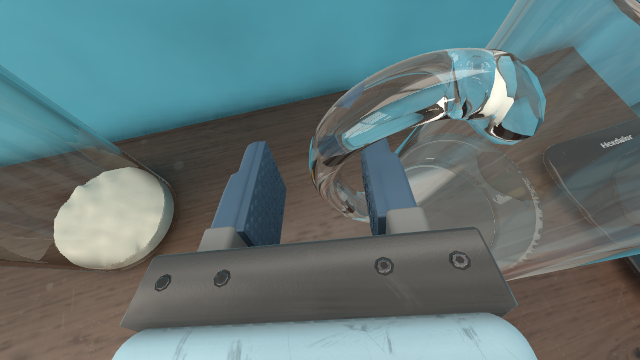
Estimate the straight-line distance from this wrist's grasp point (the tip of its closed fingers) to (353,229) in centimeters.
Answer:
12.7

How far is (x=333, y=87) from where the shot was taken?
0.305 metres

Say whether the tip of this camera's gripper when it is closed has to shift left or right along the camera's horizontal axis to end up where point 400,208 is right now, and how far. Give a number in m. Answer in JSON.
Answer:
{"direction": "right", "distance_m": 0.026}

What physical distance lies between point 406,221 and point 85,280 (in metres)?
0.288

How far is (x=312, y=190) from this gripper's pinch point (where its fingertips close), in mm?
126

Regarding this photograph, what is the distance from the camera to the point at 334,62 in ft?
0.888

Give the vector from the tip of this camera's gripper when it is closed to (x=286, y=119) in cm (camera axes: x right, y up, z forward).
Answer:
(-4.0, 6.3, 16.0)

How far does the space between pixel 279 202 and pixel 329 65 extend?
203mm

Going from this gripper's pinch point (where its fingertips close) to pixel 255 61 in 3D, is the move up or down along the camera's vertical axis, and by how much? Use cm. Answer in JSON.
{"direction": "up", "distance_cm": 10.8}

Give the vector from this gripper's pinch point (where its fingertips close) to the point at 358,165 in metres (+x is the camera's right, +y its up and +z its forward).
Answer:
(0.043, 0.006, 0.136)

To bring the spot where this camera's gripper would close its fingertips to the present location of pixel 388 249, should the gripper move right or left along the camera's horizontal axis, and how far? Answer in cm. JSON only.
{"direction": "right", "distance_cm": 1.9}

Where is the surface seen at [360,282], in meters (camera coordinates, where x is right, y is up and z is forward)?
(0.010, -0.025, 0.059)

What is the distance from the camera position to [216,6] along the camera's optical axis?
7.43 inches

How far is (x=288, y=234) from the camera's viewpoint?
236 mm

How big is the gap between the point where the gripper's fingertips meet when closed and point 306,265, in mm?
75

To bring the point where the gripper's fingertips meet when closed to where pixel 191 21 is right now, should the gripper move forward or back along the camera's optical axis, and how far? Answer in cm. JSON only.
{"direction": "forward", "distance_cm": 6.2}

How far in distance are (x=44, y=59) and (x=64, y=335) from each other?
222 millimetres

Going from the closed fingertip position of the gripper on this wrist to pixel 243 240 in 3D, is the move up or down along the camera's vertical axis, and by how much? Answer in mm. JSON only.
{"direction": "down", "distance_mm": 32}

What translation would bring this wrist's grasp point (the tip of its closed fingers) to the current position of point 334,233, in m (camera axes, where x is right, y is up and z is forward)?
(0.015, -0.062, 0.106)

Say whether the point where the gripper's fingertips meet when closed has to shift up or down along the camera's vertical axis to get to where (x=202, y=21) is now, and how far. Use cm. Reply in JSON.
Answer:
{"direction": "up", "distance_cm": 11.8}
